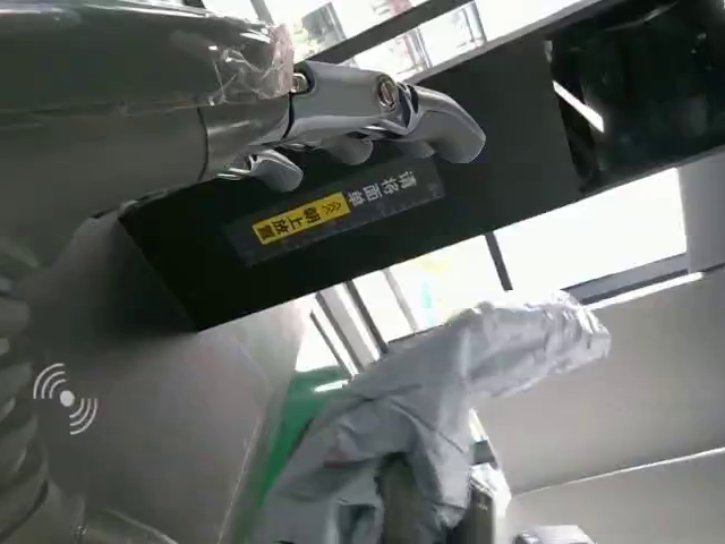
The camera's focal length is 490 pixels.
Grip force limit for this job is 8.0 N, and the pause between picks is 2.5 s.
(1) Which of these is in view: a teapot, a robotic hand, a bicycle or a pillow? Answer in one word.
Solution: Hand
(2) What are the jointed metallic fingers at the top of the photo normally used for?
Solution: They are normally used for gripping and handling objects.
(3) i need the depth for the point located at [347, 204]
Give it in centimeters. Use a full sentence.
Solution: In camera coordinates, the point located at [347, 204] has a depth of 43 cm.
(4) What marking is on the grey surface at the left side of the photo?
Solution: It has a light dot with curved lines on either side, like a wireless signal symbol.
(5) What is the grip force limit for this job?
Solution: The grip force limit is 8.0 N.
